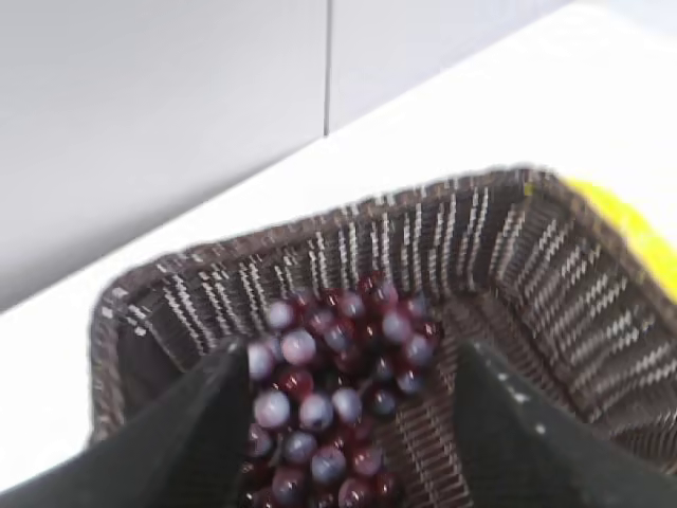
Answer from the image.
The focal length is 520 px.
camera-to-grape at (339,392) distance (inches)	13.4
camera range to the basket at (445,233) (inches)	14.3
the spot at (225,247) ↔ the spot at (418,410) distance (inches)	6.5
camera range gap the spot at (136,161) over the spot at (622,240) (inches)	2.9
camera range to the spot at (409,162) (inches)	19.3
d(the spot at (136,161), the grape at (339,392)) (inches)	9.0
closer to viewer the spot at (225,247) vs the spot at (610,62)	spot at (225,247)
